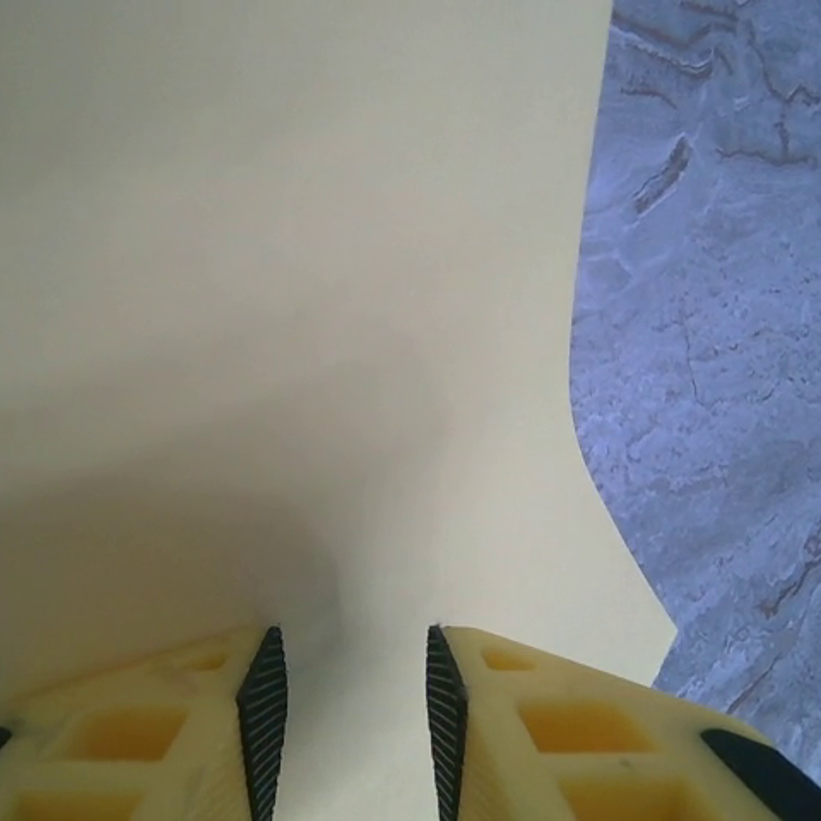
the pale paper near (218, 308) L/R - left
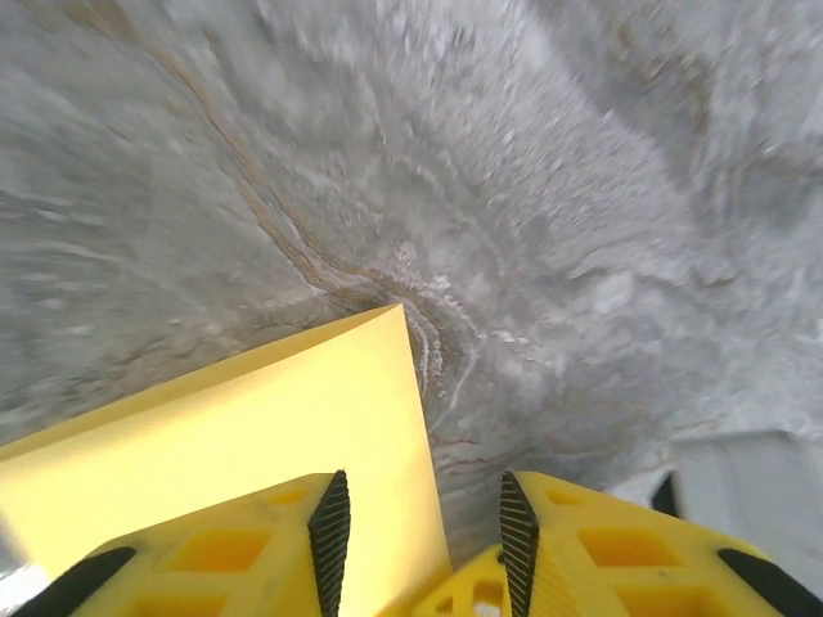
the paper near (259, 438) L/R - left
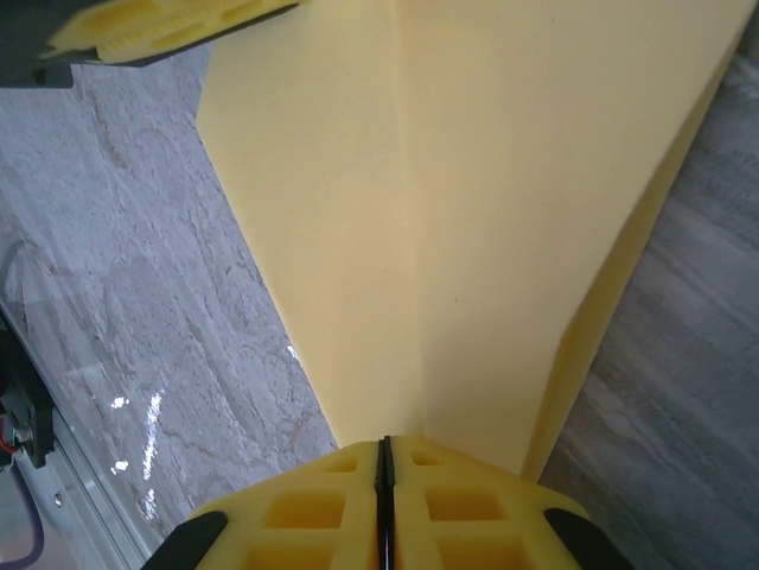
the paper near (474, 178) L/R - right
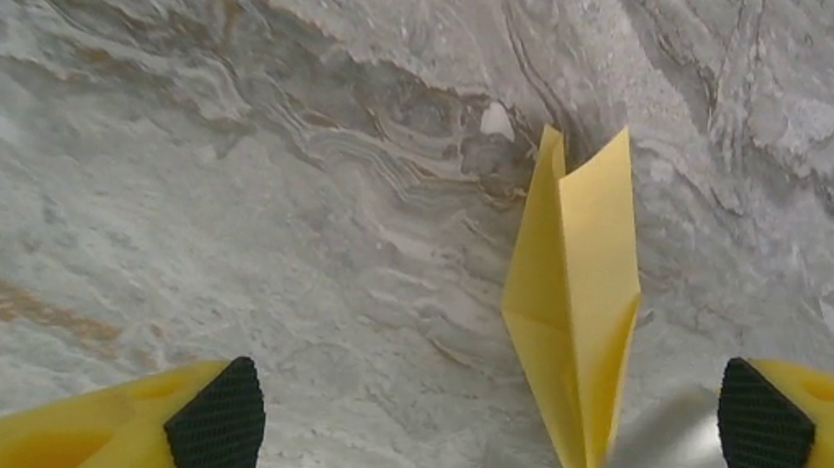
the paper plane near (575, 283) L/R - right
